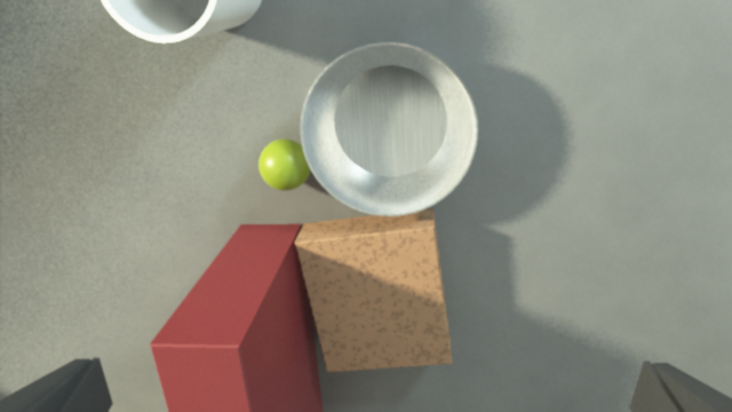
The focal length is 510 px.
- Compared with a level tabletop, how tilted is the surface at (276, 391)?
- 90°
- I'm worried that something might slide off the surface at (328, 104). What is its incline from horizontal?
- 51°
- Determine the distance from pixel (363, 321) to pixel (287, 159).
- 10.7 centimetres
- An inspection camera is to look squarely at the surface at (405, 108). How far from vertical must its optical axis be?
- 0°
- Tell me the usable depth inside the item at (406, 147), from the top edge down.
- 2.4 centimetres
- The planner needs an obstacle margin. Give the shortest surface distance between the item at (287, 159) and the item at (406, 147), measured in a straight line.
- 0.6 centimetres
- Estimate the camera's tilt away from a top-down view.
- 24°
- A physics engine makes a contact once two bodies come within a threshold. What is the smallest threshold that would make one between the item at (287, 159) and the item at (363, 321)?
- 2.8 centimetres
